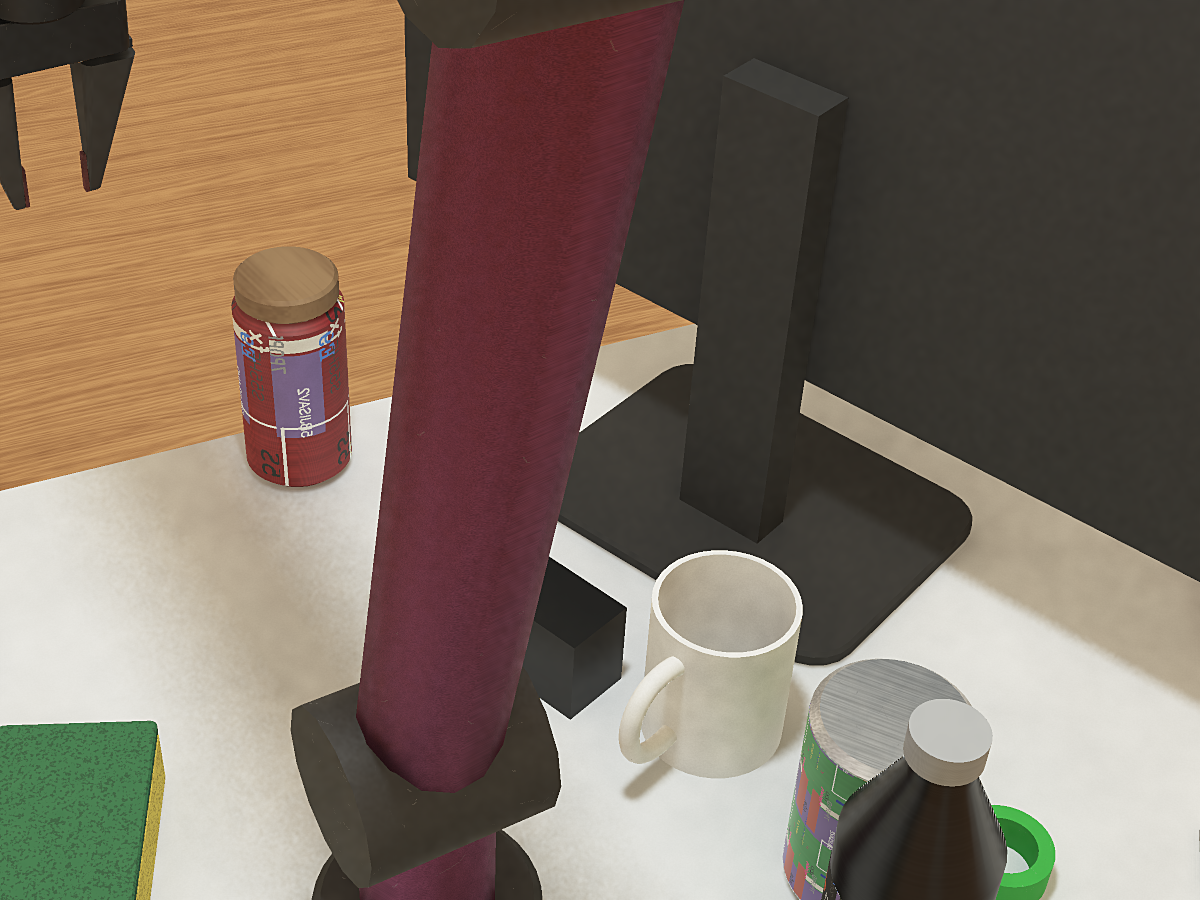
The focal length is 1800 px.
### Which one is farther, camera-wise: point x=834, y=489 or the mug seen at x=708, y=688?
point x=834, y=489

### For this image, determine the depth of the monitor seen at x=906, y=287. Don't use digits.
eight hundred eighty-one millimetres

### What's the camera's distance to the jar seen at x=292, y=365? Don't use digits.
nine hundred seventy-three millimetres

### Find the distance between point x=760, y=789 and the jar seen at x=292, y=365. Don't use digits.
three hundred thirty-seven millimetres

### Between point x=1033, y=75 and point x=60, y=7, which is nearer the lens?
point x=1033, y=75

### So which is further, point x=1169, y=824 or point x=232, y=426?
point x=232, y=426

